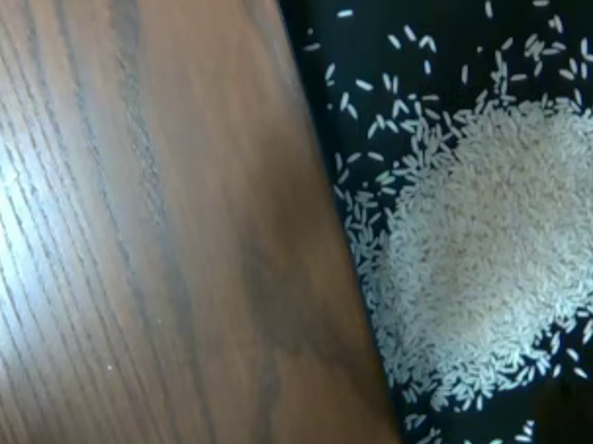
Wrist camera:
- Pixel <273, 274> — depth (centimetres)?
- 25.9 cm.
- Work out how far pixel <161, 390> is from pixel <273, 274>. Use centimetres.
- 6.5 cm.
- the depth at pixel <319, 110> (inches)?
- 9.8 in.
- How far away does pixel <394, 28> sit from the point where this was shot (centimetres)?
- 25.0 cm.
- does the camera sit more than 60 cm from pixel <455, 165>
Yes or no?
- No.
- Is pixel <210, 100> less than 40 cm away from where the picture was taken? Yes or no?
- Yes.
